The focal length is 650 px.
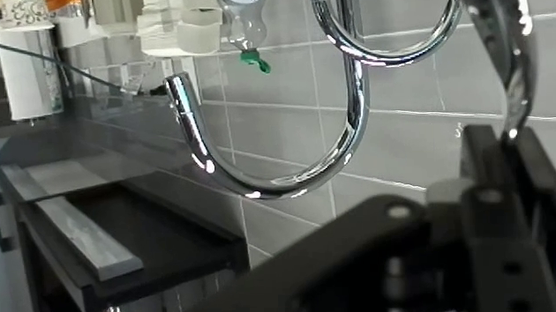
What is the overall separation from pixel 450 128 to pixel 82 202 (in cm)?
167.8

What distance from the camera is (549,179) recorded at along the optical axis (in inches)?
5.12

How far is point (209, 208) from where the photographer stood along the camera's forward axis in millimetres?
1623

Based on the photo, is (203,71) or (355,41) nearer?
(355,41)

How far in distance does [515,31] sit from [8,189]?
2766 millimetres

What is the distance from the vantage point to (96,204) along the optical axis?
83.35 inches

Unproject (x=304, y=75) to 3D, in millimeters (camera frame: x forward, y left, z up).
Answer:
(1027, -43, 128)

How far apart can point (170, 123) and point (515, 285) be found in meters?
1.69

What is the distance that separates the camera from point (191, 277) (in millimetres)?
1425

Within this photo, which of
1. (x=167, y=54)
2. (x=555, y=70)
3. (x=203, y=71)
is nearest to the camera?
(x=555, y=70)

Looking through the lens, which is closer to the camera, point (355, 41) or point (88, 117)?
point (355, 41)

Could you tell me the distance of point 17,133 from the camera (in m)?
3.15

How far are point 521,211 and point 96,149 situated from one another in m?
2.62

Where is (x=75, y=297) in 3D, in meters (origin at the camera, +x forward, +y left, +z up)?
(1.403, 0.395, -0.279)

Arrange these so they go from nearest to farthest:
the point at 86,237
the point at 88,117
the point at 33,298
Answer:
the point at 86,237 → the point at 33,298 → the point at 88,117

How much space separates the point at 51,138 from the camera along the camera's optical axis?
318.5cm

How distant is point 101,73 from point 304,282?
217.9 cm

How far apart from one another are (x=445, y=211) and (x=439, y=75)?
64.5 centimetres

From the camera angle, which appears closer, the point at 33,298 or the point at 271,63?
the point at 271,63

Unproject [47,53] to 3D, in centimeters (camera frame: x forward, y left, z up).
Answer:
(205.8, 68.0, 31.3)

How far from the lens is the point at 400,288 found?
0.12m

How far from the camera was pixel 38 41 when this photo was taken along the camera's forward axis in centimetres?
201.0

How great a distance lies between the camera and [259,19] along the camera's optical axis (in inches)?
42.69
